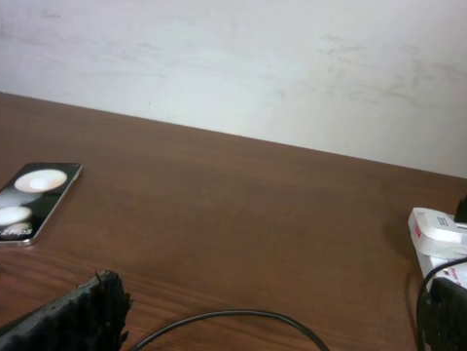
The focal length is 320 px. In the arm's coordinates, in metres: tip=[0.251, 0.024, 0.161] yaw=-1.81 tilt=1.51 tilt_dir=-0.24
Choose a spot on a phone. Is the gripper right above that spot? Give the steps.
Phone: at (7, 223)
Spot straight below the gripper: below the image
Offset right in the image: about -0.274 m
Offset up in the image: about 0.199 m
Image right, in the arm's axes = (cos(yaw), sin(yaw)) = (cos(-1.81), sin(-1.81)) = (-0.237, -0.972)
Image up, in the arm's axes = (-sin(yaw), cos(yaw)) = (0.972, -0.237)
Move = offset right * image right + offset up * image up = -0.274 * (-0.237, -0.972) + 0.199 * (0.972, -0.237) = (0.258, 0.219) m
New position = tip + move = (0.251, 0.024) + (0.258, 0.219) = (0.509, 0.243) m
Length of the move = sqrt(0.258^2 + 0.219^2) = 0.338 m
Lined up (within 0.02 m)? 0.338 >= 0.02, so no
